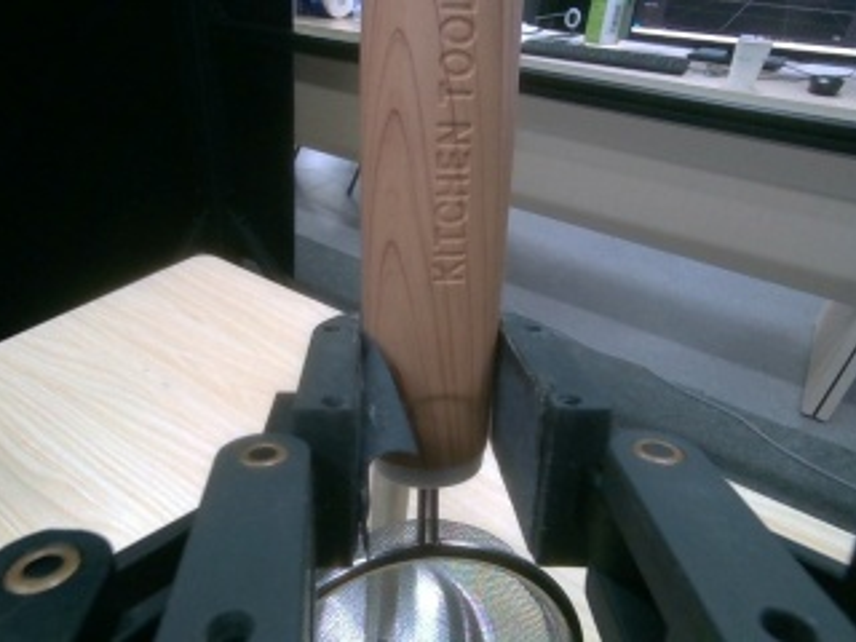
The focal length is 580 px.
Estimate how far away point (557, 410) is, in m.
0.074
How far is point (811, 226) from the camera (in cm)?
131.5
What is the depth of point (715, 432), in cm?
148.0
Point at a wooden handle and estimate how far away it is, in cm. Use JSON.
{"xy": [440, 44], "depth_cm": 8.0}
